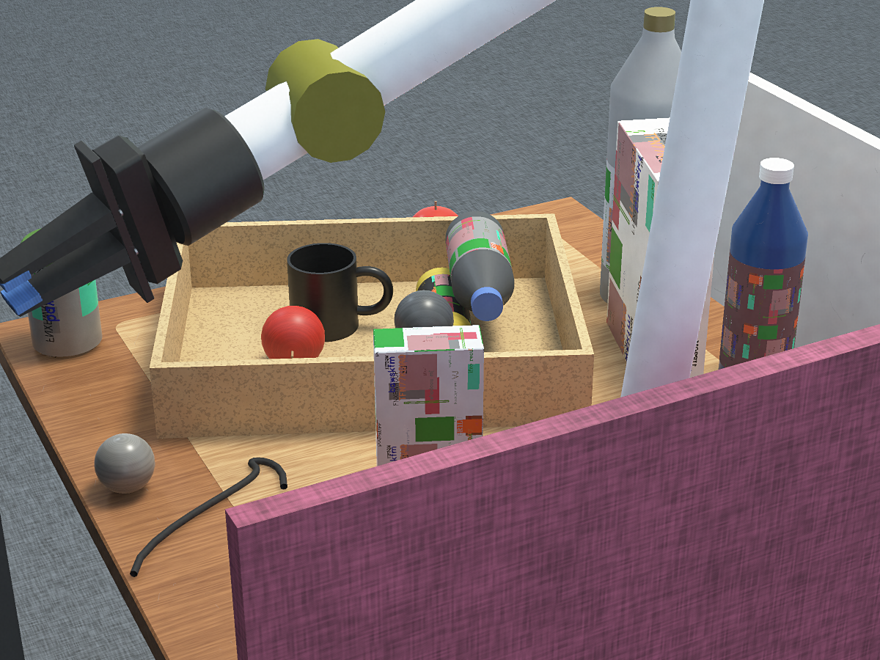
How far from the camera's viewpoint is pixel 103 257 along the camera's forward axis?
0.976 meters

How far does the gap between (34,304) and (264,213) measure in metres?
2.775

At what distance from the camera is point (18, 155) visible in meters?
4.027

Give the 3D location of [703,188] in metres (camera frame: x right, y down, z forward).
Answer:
(0.178, -0.096, 1.074)

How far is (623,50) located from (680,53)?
10.496 ft

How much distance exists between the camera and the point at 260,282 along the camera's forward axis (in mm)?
1713

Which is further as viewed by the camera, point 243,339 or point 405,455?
point 243,339

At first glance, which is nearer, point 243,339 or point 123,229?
point 123,229

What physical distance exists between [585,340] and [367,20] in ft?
11.942

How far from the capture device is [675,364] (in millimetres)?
1137

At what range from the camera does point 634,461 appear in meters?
1.001

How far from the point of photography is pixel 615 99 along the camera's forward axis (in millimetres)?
1577

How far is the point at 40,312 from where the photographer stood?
61.33 inches

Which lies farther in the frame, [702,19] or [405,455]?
[405,455]

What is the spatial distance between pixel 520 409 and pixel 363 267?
244mm

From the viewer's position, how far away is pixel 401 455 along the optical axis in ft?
4.181

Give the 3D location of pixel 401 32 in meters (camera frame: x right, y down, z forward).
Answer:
(-0.024, -0.187, 1.002)

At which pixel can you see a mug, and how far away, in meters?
(332,287), 1.579 meters
